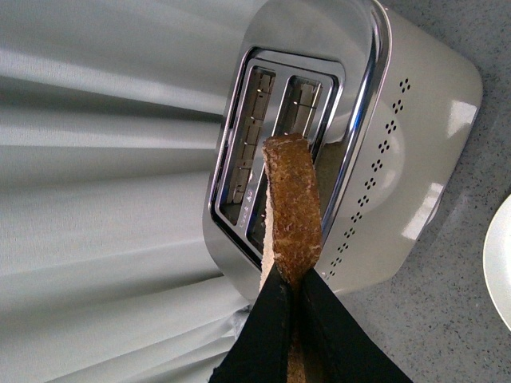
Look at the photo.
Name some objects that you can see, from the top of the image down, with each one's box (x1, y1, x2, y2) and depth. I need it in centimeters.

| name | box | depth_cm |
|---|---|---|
| gray curtain | [0, 0, 263, 382] | 32.5 |
| cream toaster | [203, 0, 482, 301] | 19.7 |

